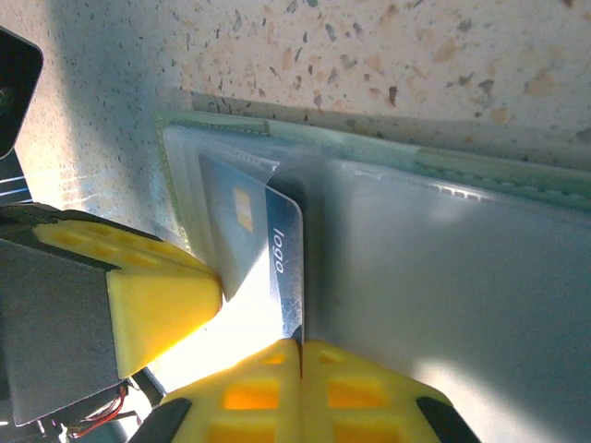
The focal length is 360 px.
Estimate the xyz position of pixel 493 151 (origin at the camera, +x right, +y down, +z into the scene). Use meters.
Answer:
(0.034, -0.013, 0.062)

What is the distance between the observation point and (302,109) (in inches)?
3.56

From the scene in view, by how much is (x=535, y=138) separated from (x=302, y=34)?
2.13 inches

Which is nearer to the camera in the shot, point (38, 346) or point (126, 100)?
point (38, 346)

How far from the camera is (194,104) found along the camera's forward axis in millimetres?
125

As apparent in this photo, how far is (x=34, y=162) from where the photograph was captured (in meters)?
0.396

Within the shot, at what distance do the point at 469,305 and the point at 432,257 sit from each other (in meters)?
0.011

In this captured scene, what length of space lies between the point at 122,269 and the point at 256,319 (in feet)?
0.146

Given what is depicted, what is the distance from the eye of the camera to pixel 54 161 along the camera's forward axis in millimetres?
319

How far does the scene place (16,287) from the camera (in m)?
0.101

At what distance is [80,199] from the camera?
0.965ft

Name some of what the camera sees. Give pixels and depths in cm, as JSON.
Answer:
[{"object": "blue-and-white credit card", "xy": [281, 268], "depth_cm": 9.5}]

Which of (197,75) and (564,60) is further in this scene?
(197,75)

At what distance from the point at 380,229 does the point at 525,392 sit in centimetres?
4.0

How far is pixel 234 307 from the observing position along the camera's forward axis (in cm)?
13.5

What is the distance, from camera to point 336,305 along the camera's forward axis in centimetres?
9.5

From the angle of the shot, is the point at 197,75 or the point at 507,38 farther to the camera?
the point at 197,75

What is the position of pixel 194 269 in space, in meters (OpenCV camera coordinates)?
(-0.037, 0.016, 0.130)
